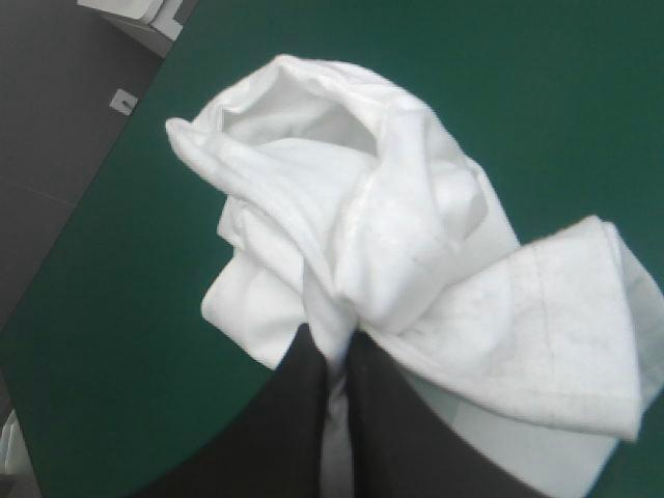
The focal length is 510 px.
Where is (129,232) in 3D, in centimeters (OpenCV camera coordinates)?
(-24.7, 1.0, 63.1)

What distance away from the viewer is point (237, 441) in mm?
72

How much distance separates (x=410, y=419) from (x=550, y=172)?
0.288m

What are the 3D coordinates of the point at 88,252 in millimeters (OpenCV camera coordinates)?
(-318, 37, 678)

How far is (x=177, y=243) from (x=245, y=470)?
0.518 metres

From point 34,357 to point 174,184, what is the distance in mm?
304

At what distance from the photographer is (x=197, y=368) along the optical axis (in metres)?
0.469

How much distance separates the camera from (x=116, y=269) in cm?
62.0

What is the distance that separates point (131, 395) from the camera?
1.694 feet

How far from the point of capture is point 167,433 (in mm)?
465

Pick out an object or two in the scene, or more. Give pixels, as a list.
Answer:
- T-shirt (342, 187)

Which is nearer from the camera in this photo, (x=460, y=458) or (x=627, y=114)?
(x=460, y=458)

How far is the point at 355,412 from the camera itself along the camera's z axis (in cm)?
8.9

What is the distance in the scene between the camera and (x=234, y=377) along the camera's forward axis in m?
0.437

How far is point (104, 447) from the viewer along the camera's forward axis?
51.4 cm

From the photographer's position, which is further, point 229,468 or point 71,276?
point 71,276

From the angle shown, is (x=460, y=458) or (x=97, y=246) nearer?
(x=460, y=458)

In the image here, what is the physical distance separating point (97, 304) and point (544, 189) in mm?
521
